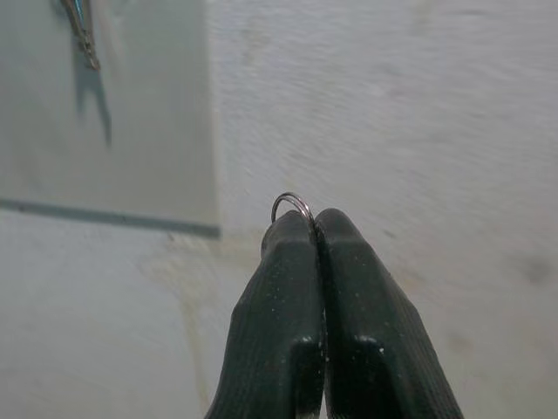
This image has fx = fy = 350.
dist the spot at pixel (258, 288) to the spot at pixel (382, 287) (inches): 0.9
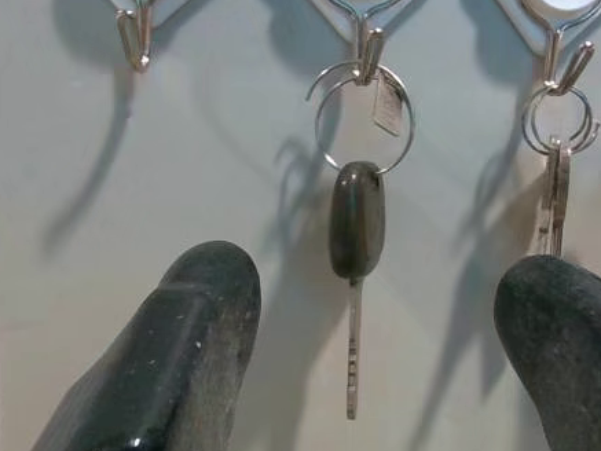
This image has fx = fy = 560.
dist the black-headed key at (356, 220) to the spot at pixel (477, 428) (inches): 4.0
